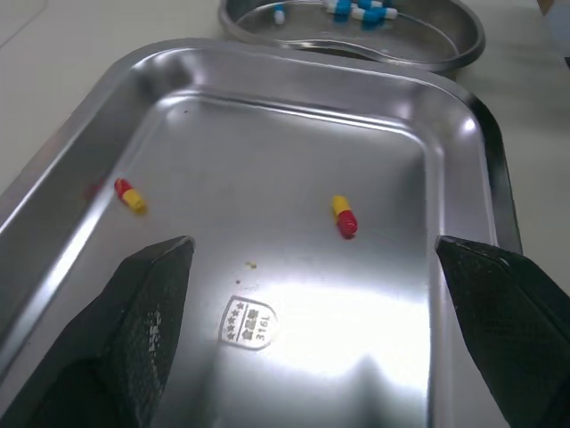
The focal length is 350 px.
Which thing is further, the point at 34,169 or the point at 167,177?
the point at 167,177

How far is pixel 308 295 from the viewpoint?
0.16 m

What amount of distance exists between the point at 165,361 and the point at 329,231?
11.5 centimetres

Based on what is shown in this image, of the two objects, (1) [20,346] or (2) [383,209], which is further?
(2) [383,209]

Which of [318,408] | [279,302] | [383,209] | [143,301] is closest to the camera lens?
[143,301]

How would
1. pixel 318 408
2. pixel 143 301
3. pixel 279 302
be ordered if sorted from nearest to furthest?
pixel 143 301 → pixel 318 408 → pixel 279 302

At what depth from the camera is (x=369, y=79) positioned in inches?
7.60

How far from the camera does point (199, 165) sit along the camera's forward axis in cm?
20.2

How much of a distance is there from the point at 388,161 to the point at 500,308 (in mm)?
139

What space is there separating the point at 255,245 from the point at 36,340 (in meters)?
0.10

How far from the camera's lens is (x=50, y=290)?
0.15 metres

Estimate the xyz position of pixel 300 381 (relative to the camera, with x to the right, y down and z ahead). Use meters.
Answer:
(0.005, 0.066, 0.137)

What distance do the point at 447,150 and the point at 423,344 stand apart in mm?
104

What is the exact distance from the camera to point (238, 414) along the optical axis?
5.17 inches

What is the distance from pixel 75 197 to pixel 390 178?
0.544 feet

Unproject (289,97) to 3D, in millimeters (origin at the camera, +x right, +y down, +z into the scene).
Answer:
(2, -71, 212)

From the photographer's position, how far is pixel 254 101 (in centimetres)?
21.6

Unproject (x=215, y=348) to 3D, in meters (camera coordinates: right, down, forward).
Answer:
(-0.030, 0.056, 0.146)

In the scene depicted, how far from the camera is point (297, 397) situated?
13.4 cm

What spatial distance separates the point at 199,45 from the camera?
201mm

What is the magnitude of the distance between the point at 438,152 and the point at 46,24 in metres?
0.33

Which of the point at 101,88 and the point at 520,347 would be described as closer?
the point at 520,347

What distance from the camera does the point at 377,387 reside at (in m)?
0.14
